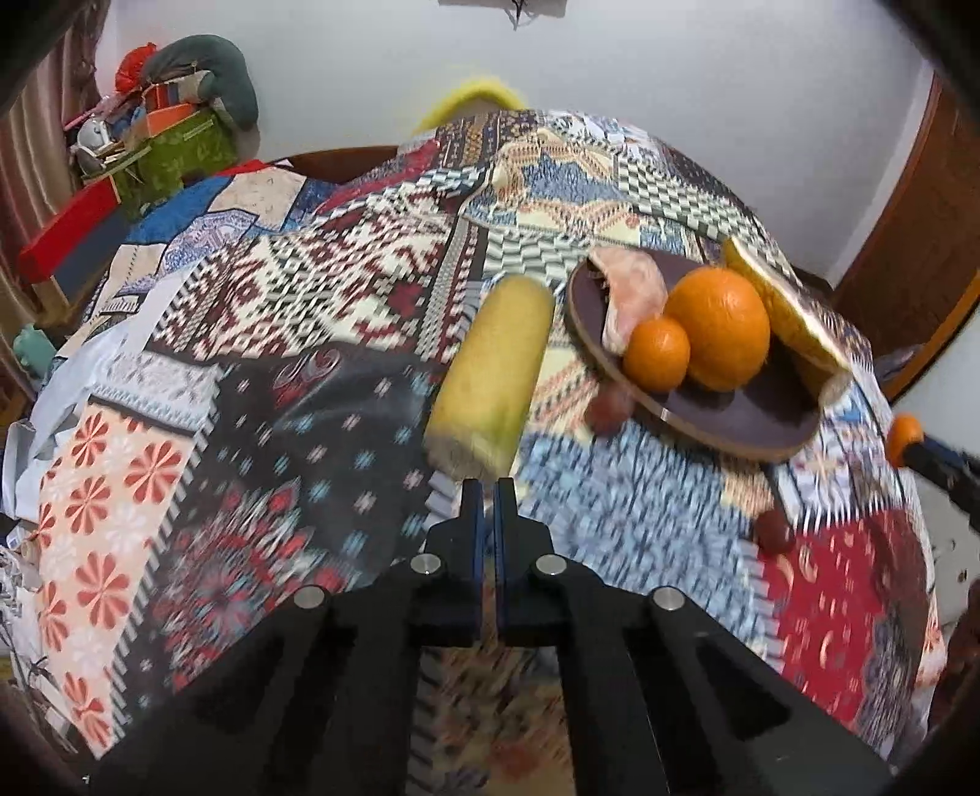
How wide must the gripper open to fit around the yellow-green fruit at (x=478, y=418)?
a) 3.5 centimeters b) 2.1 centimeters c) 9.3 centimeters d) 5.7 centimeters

a

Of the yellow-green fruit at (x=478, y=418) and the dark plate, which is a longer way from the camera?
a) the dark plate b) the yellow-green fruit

a

